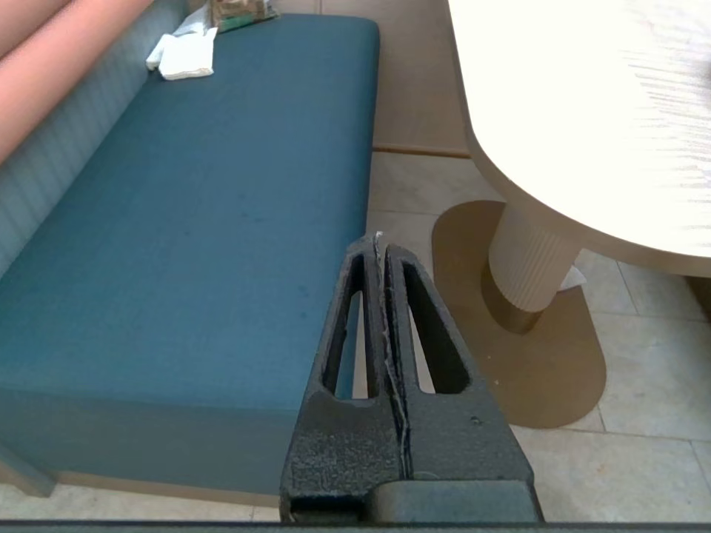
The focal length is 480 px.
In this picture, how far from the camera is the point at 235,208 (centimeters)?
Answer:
80 cm
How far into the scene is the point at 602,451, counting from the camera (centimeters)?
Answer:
109 cm
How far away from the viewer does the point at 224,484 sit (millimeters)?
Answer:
813 mm
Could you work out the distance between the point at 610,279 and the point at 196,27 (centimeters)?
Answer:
134 cm
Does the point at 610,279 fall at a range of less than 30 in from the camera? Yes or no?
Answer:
no
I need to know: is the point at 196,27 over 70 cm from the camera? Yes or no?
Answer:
yes
